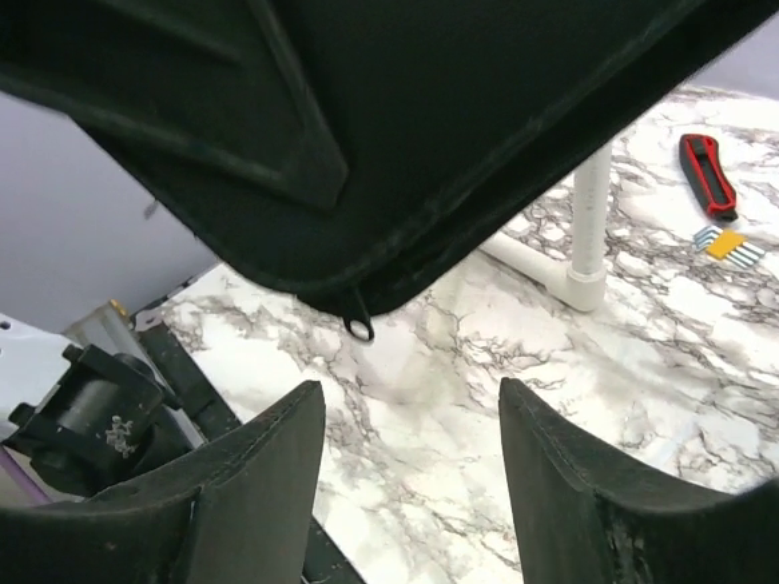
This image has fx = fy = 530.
Input: Measure the gap from the fingertips to the case at (401,120).
A: 7.2 centimeters
B: 12.7 centimeters
C: 22.2 centimeters
Output: A
Input: How far should you strafe to line up with the white pipe post at (589,227)?
A: 13.0 centimeters left
B: 13.0 centimeters right
Output: B
Input: How far does the hand have to reach forward to get level with the white pipe post at (589,227)?
A: 50.3 centimeters
B: 108.1 centimeters
C: 23.4 centimeters
Output: C
